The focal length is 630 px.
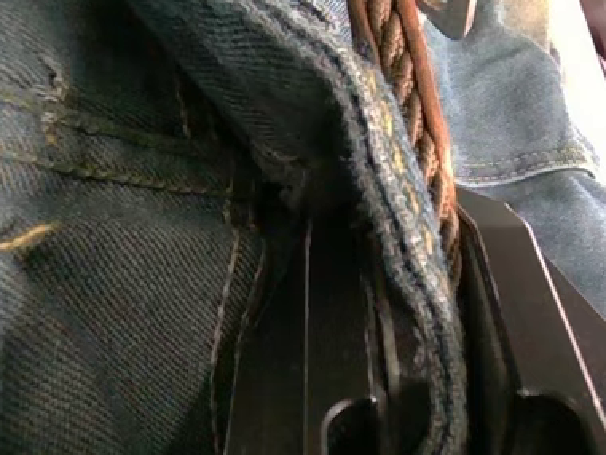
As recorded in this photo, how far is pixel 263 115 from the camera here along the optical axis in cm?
7.8

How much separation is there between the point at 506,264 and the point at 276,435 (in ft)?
0.097

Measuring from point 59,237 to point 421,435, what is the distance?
0.153 feet

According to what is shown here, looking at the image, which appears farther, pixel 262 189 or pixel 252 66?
pixel 262 189

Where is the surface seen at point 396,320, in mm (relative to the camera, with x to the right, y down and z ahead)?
(10, 9, 63)

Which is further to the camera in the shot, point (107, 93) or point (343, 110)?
point (107, 93)

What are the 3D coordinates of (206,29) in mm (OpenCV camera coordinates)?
(-10, -22, 70)

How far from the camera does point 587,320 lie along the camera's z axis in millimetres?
61

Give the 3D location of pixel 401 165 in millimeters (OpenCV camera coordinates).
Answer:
(10, -6, 62)

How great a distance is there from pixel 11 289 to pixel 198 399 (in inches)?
1.00

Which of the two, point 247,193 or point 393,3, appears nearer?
point 393,3

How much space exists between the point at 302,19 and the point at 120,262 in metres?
0.037

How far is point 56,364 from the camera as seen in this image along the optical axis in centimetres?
6.9

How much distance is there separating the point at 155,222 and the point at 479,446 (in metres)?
0.050

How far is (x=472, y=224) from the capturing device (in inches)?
2.79

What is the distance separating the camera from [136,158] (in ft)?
0.283

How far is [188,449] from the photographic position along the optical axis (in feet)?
0.250

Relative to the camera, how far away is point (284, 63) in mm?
66

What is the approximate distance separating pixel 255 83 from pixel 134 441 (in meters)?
0.043

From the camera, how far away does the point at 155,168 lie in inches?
3.47

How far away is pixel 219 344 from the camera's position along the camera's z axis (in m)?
0.083
